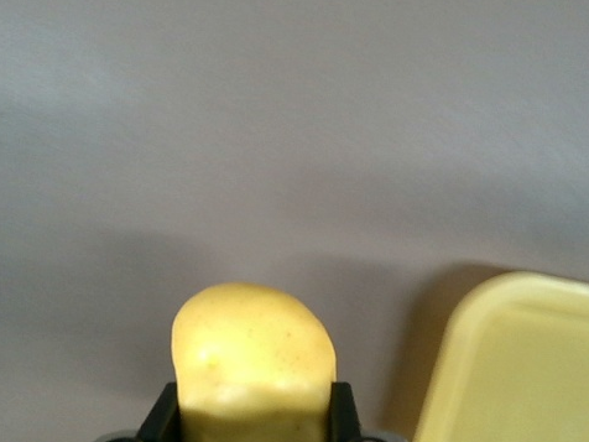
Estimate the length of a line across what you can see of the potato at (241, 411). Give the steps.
Physical span ~ 4.2 cm
Edge pixels: (181, 411), (327, 411)
Span in the image = 327 - 181 = 146 px
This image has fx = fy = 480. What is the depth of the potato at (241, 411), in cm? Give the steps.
Depth = focal length * physical span / span in the image = 480 * 4.2 / 146 = 13.8 cm
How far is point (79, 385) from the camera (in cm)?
26.7
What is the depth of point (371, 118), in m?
0.237
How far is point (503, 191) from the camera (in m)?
0.244
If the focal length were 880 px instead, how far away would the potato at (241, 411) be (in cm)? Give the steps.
Depth = focal length * physical span / span in the image = 880 * 4.2 / 146 = 25.3 cm
